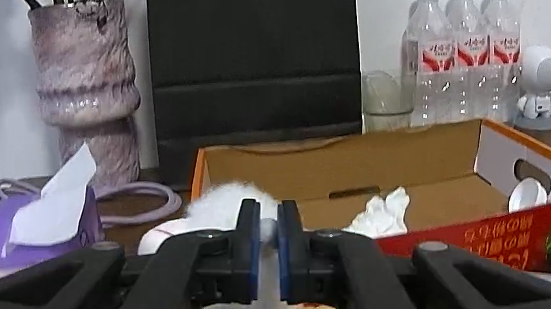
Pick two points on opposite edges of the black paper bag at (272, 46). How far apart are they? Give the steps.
Physical size ~ 24.8 cm
Opposite edges: (150, 54), (357, 41)
Size in pixels = sqrt((357 - 150)**2 + (54 - 41)**2) = 207 px
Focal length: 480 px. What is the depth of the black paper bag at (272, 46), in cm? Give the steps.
Depth = focal length * physical size / size in pixels = 480 * 24.8 / 207 = 57.5 cm
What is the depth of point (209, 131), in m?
0.576
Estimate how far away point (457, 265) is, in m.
0.086
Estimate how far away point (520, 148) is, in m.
0.449
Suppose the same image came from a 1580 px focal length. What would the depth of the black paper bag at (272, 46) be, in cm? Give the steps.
Depth = focal length * physical size / size in pixels = 1580 * 24.8 / 207 = 189.3 cm
